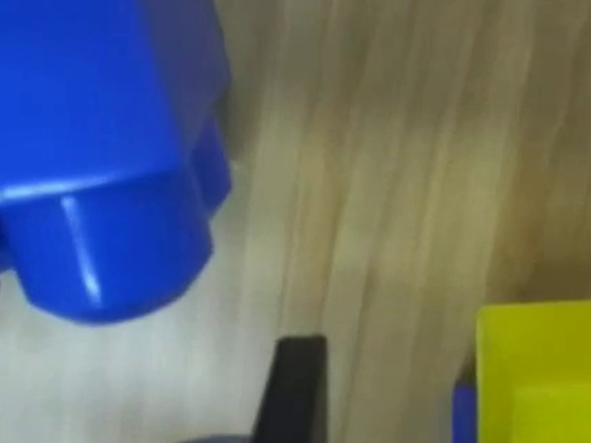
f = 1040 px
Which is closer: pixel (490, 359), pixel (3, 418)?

pixel (490, 359)

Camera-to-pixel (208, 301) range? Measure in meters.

about 0.197m

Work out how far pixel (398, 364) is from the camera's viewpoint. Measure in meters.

about 0.199m

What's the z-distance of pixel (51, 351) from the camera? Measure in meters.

about 0.201m

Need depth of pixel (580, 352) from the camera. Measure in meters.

about 0.139m

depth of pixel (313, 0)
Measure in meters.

about 0.179m

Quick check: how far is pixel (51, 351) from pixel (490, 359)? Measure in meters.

about 0.093m

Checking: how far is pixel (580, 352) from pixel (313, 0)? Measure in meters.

about 0.077m

